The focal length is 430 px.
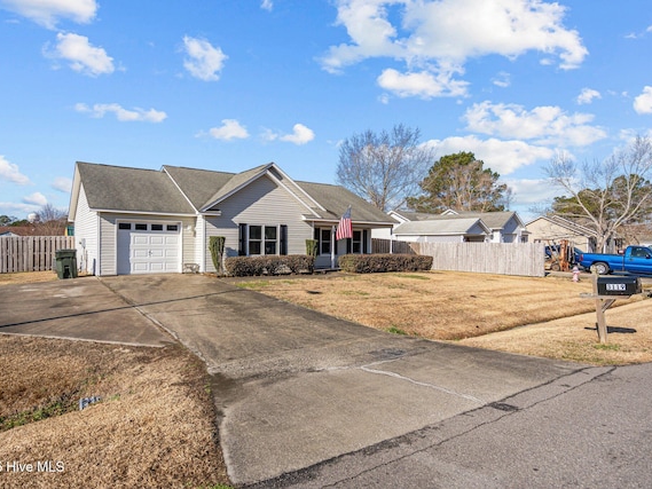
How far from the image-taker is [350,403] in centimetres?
497

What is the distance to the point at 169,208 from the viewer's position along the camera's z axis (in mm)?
18916

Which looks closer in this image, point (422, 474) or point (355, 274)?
point (422, 474)

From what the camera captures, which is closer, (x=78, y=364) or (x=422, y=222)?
(x=78, y=364)

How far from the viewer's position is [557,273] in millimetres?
26590

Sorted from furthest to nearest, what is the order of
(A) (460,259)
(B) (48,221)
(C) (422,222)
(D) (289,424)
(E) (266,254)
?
1. (B) (48,221)
2. (C) (422,222)
3. (A) (460,259)
4. (E) (266,254)
5. (D) (289,424)

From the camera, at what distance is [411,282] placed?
1843cm

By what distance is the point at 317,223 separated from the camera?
901 inches

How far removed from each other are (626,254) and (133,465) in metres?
27.6

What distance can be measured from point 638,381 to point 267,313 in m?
7.36

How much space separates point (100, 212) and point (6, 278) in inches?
190

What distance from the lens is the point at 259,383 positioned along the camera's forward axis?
5.70 m

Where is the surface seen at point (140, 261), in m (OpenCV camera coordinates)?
(-7.96, 0.74, 18.54)

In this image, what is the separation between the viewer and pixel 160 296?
12.5 m

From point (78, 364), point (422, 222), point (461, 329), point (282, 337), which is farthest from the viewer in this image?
point (422, 222)

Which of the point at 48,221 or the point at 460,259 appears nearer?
the point at 460,259

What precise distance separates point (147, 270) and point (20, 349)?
478 inches

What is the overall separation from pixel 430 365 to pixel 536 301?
9.46 m

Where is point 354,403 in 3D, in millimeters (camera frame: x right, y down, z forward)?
(329, 1829, 4960)

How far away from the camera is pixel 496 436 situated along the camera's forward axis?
4064 mm

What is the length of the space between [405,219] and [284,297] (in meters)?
29.3

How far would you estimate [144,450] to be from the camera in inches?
143

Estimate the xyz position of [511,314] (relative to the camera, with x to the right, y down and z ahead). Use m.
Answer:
(5.17, 1.95, 12.03)
